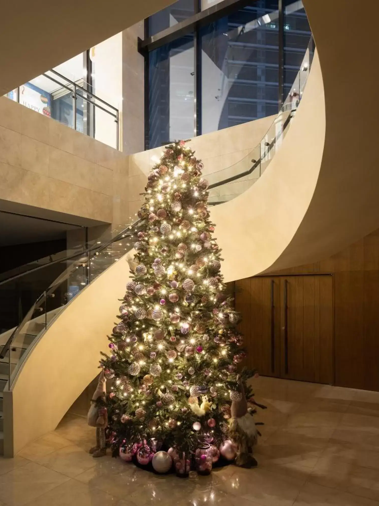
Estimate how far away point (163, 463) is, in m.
3.986
